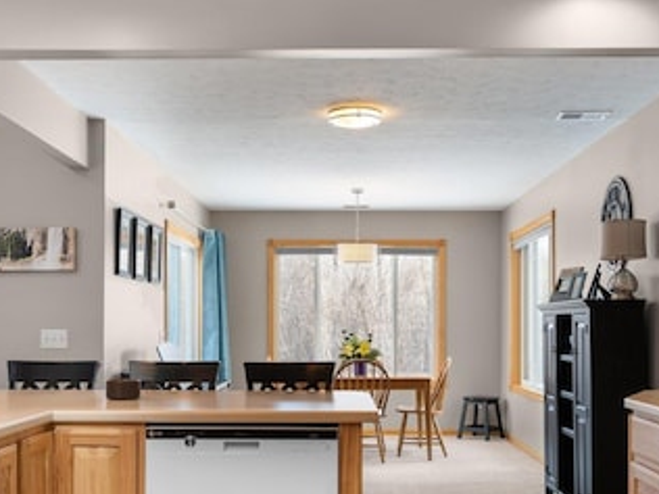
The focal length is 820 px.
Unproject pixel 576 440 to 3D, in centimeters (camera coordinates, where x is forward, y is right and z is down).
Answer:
(474, 146, 115)

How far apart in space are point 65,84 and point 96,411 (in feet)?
7.23

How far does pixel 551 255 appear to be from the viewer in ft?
21.5

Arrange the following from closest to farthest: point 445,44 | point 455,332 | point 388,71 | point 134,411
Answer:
point 134,411 < point 445,44 < point 388,71 < point 455,332

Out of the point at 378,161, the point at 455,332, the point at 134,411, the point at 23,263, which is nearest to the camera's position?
the point at 134,411

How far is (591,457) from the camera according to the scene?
14.4ft

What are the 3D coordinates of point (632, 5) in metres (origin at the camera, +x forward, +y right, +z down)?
(3.04, 1.12, -0.89)

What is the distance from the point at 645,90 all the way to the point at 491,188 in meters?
3.03

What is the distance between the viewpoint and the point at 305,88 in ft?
14.3

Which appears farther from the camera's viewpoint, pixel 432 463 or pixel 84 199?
pixel 432 463

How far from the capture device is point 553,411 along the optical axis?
518 centimetres

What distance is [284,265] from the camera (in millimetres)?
8901

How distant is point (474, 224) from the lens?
875 cm

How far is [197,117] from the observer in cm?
490

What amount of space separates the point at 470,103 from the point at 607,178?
1.29 meters

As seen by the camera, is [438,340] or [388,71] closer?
[388,71]

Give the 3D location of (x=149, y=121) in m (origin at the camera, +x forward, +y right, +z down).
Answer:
(4.98, -1.08, -0.75)

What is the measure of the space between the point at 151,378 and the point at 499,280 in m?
5.68

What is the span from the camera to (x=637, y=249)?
441cm

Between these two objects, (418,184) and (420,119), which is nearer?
(420,119)

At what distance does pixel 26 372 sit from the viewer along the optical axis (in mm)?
3866

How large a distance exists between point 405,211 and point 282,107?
4172 mm

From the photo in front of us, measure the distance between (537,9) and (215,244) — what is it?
5585 mm
